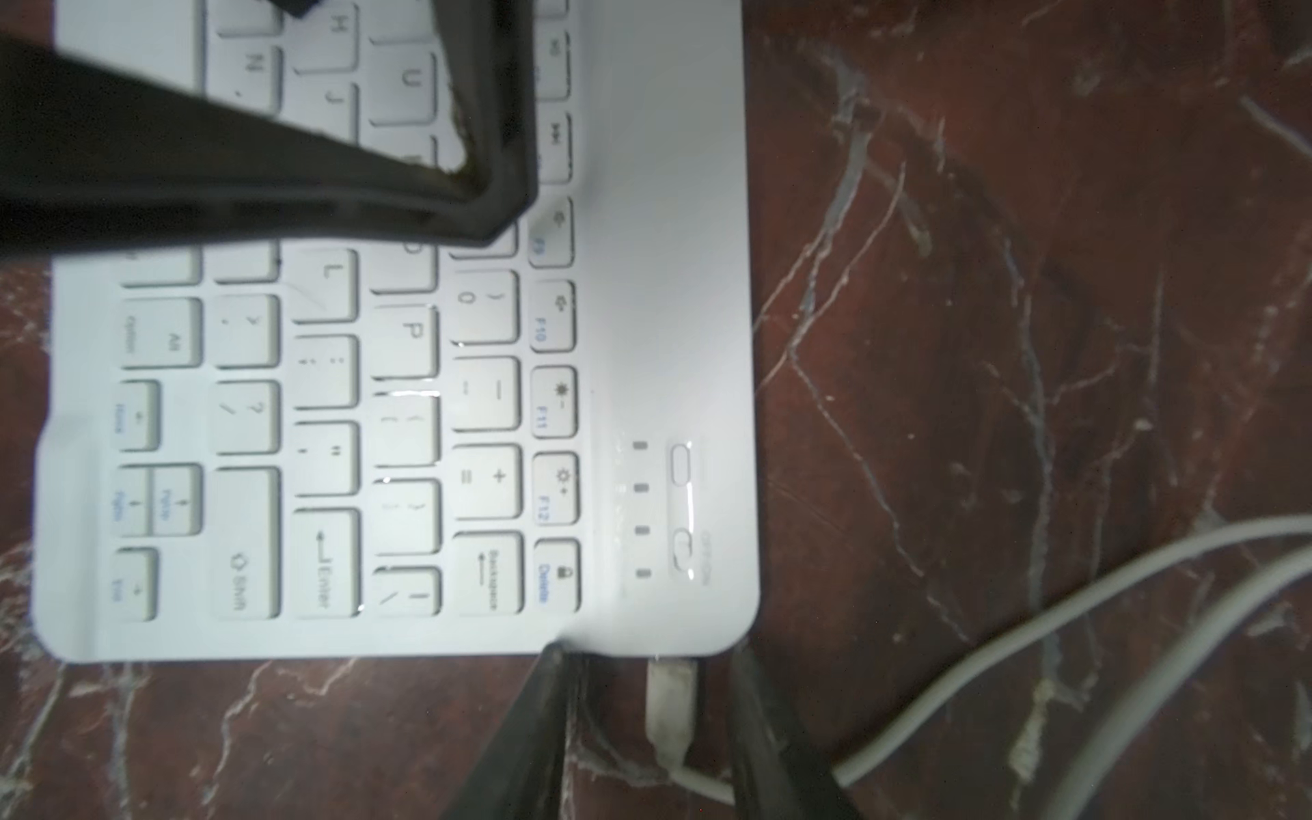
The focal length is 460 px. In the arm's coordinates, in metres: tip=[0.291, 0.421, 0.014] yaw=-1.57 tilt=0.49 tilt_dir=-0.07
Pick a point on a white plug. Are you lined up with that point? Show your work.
White plug: at (671, 704)
Where the gripper would land: (647, 666)
Offset right in the picture ≈ 0.005 m
Offset up in the picture ≈ -0.006 m
Picture right, in the arm's axes = (cos(yaw), sin(yaw)) = (cos(-1.57), sin(-1.57)) = (0.001, -1.000)
Picture up, in the arm's axes = (-sin(yaw), cos(yaw)) = (1.000, 0.001)
Move = offset right × picture right + offset up × picture up = 0.005 × (0.001, -1.000) + (-0.006) × (1.000, 0.001) = (-0.006, -0.005) m
Goal = tip + move = (0.291, 0.421) + (-0.006, -0.005) = (0.285, 0.416) m
Distance to move = √((-0.006)² + (-0.005)²) = 0.008 m
Lined up (within 0.02 m)? 0.008 < 0.02, so yes
